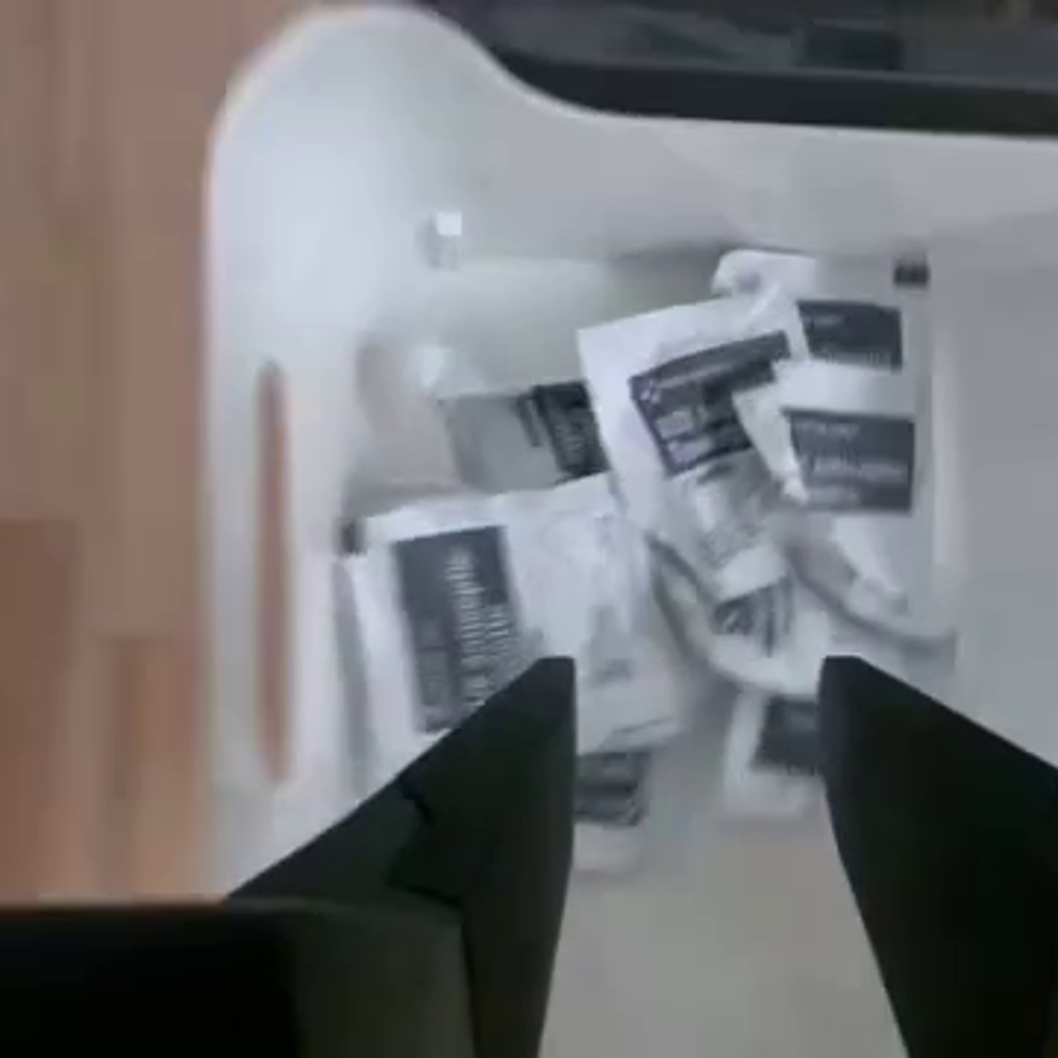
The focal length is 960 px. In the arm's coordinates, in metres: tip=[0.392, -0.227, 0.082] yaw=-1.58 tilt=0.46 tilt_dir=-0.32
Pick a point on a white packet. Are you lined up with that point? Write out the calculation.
White packet: pixel (677, 357)
Where the gripper would land: (623, 660)
Error right in the image ~ 0.009 m
Error up in the image ~ 0.056 m
Image right, in the arm's axes = (cos(yaw), sin(yaw)) = (cos(-1.58), sin(-1.58)) = (-0.009, -1.000)
Image up, in the arm's axes = (-sin(yaw), cos(yaw)) = (1.000, -0.009)
Move = error right * image right + error up * image up = 0.009 * (-0.009, -1.000) + 0.056 * (1.000, -0.009) = (0.056, -0.010) m
Goal = tip + move = (0.392, -0.227) + (0.056, -0.010) = (0.448, -0.237) m
Length of the move = sqrt(0.056**2 + (-0.010)**2) = 0.057 m
Lined up (within 0.02 m)? 0.057 >= 0.02, so no
